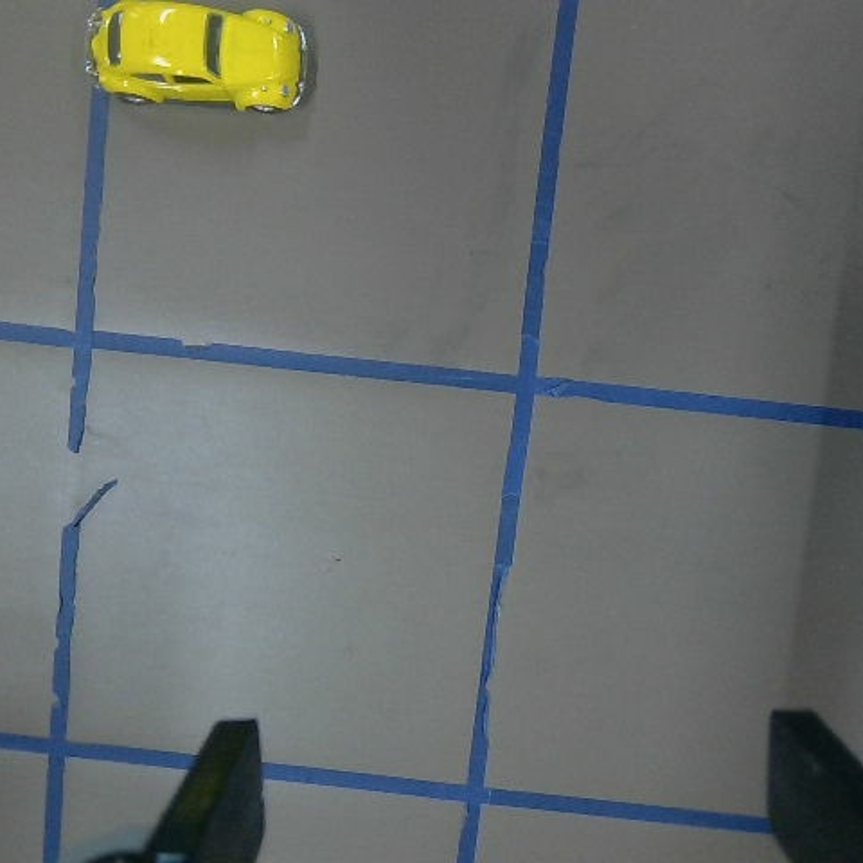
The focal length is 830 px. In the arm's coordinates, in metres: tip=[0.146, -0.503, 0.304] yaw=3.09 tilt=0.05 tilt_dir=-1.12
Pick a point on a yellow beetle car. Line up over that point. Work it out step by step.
Yellow beetle car: pixel (153, 53)
Where the gripper would land: (486, 510)
Offset right in the picture ≈ -0.162 m
Offset up in the picture ≈ 0.236 m
Picture right, in the arm's axes = (cos(yaw), sin(yaw)) = (cos(3.09), sin(3.09)) = (-0.999, 0.052)
Picture up, in the arm's axes = (-sin(yaw), cos(yaw)) = (-0.052, -0.999)
Move = offset right * picture right + offset up * picture up = -0.162 * (-0.999, 0.052) + 0.236 * (-0.052, -0.999) = (0.150, -0.244) m
Goal = tip + move = (0.146, -0.503) + (0.150, -0.244) = (0.296, -0.747) m
Distance to move = sqrt(0.150^2 + (-0.244)^2) = 0.286 m
Lined up already (within 0.02 m)? 0.286 >= 0.02, so no
